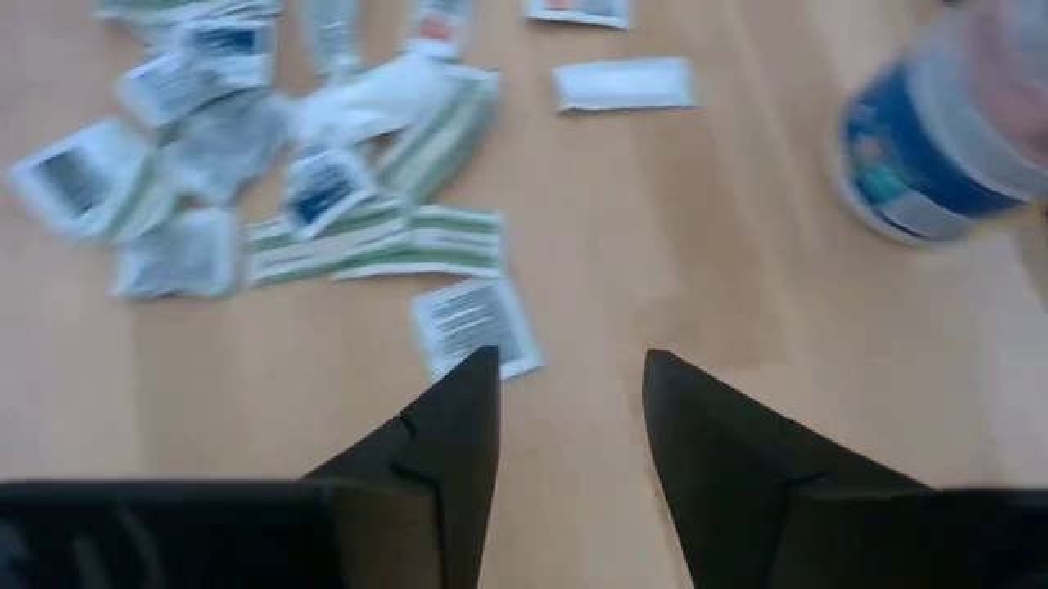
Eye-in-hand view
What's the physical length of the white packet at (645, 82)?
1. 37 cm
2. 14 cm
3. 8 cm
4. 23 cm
3
